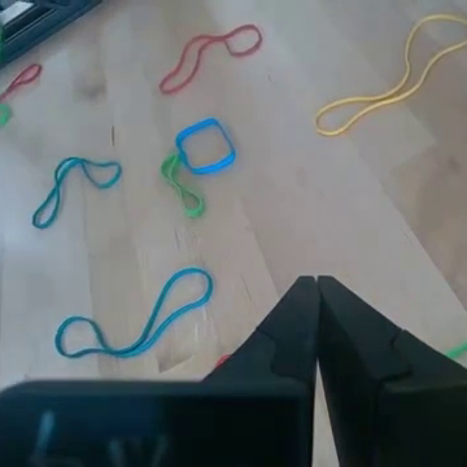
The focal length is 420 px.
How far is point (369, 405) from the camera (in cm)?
6.6
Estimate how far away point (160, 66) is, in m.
0.452
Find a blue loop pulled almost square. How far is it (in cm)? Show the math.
Position in the image: (206, 169)
Edge pixels: (180, 160), (229, 136)
Size in pixels = sqrt((229 - 180)^2 + (160 - 136)^2) = 55 px
Real size: about 4.8 cm
Distance from the camera = focal length * real size / size in pixels = 420 * 4.8 / 55 = 36.7 cm
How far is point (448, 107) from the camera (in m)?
0.292
